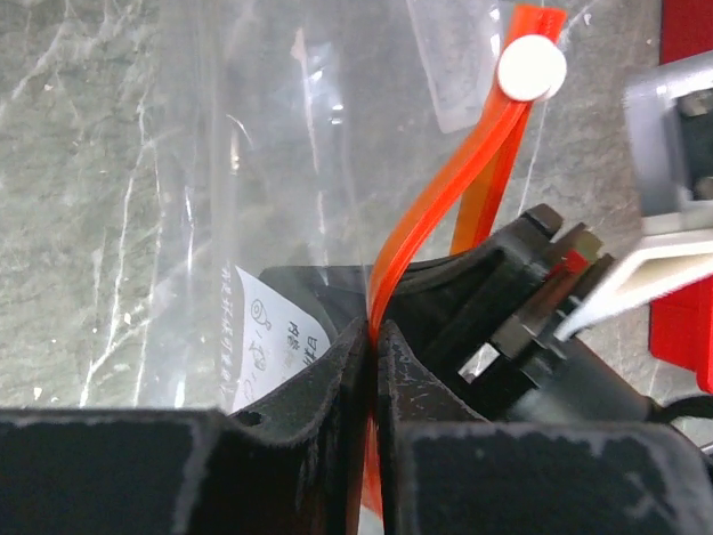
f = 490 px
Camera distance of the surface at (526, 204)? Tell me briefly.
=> Looks like 41.7cm.
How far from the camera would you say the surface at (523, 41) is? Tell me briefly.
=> Its depth is about 11.9cm.
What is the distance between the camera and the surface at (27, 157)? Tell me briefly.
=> I'd estimate 30.4cm.
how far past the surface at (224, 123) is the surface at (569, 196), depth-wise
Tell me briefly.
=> I'd say 9.4cm.
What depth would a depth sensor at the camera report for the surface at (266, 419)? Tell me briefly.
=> Approximately 7.6cm.
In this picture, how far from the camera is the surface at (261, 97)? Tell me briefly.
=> I'd estimate 34.1cm.
